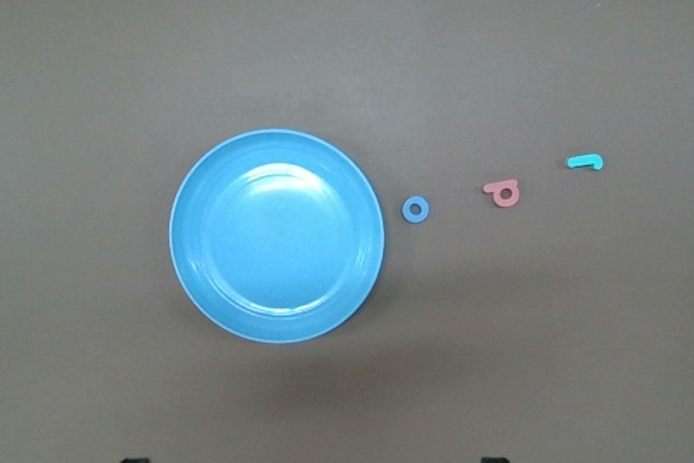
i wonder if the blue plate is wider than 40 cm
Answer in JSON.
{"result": false}

